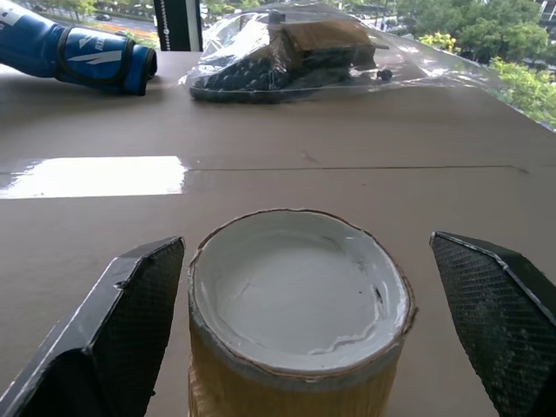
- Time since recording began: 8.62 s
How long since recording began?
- It has been 8.62 s since recording began.
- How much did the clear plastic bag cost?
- I can't tell the bag's price from the photo.
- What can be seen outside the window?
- Green trees and a street area can be seen outside.
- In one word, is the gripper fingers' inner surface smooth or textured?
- Textured
- Tell me how far into the scene the spot at column 298, row 317 sits, measured from the camera. Use cm. Tell me briefly.
- 7.9 centimeters, roughly.
- quick q: the surface at column 16, row 15 under 50 centimeters from the cam? True or false?
- true
- please estimate depth for the surface at column 376, row 326
Use cm. Tell me briefly.
- Roughly 7.5 centimeters from the viewpoint.
- How far away from the viewer does the surface at column 94, row 79 sit, in cm? Tell me briefly.
- Close to 37.0 centimeters.
